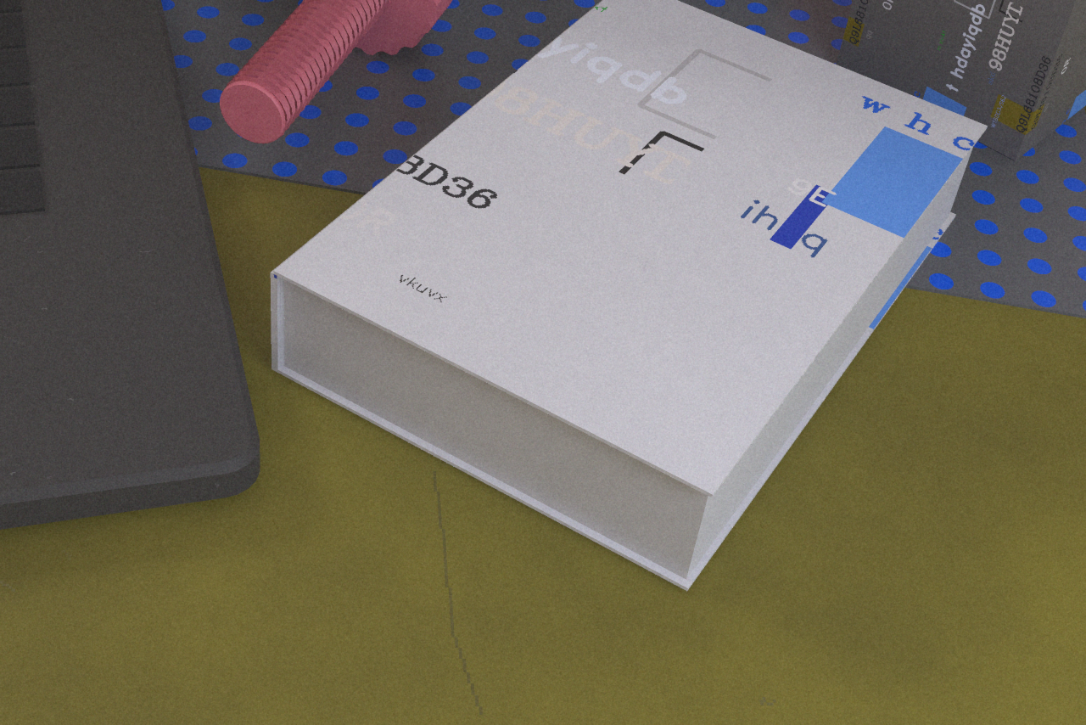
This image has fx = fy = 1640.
Could you check which is nearer to the camera, the book at pixel 628,272 or the bolt at pixel 316,57?

the book

How far into the scene is the spot at pixel 63,356, counting from the camera?

38.4 cm

Hey, which is nearer the camera, the spot at pixel 288,250 or the spot at pixel 635,333?

the spot at pixel 635,333

Which is at a greater distance from the camera, the spot at pixel 987,3 or the spot at pixel 28,237?

the spot at pixel 987,3

